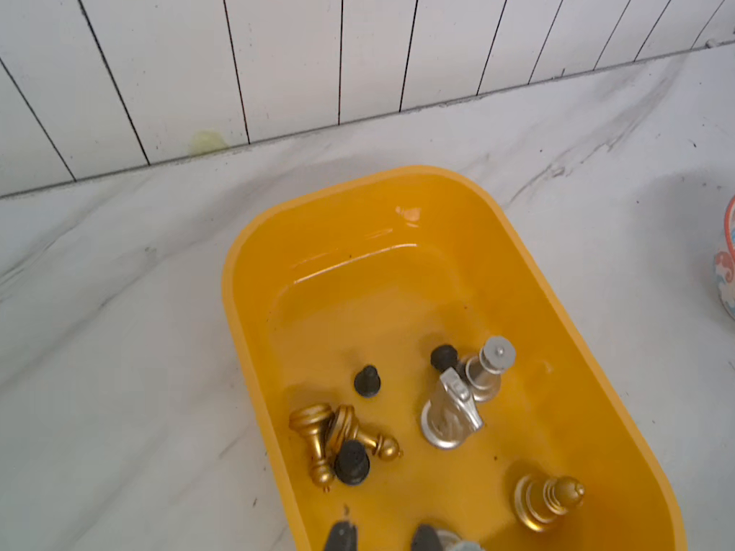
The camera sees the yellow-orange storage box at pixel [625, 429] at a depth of 0.23 metres.
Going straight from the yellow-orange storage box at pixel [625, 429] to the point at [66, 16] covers 0.36 metres.
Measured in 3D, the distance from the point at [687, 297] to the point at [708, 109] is 0.20 metres.
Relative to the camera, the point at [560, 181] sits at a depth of 0.38 metres.
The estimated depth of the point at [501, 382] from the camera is 0.30 metres.
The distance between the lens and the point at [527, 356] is 0.28 metres.
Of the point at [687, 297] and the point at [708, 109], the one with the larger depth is the point at [708, 109].
